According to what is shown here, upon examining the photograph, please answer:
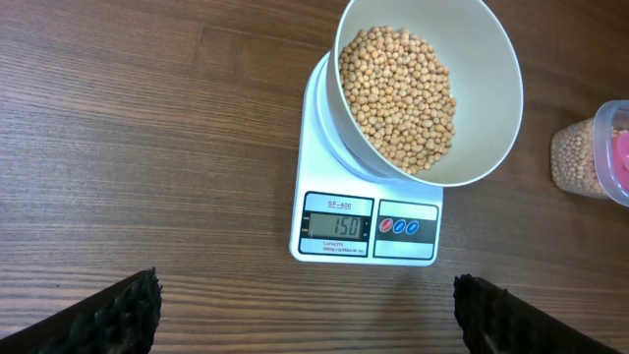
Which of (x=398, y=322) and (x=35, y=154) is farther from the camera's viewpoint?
(x=398, y=322)

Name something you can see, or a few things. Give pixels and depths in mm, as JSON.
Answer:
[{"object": "beans", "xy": [399, 88], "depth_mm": 278}, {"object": "scale", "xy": [316, 147], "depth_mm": 284}, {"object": "bowl", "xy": [491, 88], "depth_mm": 280}]

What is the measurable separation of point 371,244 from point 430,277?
88 millimetres

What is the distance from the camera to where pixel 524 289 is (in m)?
0.369

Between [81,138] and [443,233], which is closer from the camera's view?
[81,138]

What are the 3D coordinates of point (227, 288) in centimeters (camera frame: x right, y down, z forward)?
(-7.6, 9.4, 27.0)

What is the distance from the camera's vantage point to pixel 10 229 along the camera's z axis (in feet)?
0.752

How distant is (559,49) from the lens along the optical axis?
43.8 cm

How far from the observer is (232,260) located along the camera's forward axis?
0.274m

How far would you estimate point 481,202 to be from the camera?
364mm

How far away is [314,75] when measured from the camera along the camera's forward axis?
0.292m

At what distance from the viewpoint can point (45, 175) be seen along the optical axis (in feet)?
0.786

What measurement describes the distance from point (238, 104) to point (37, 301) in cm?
21.3

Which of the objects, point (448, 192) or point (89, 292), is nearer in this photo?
point (89, 292)

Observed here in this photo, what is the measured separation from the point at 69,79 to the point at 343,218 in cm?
25.3

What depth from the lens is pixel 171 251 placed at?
10.25 inches

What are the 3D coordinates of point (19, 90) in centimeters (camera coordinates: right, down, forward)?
(-22.7, -6.6, 24.1)

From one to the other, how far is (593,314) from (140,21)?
23.70 inches
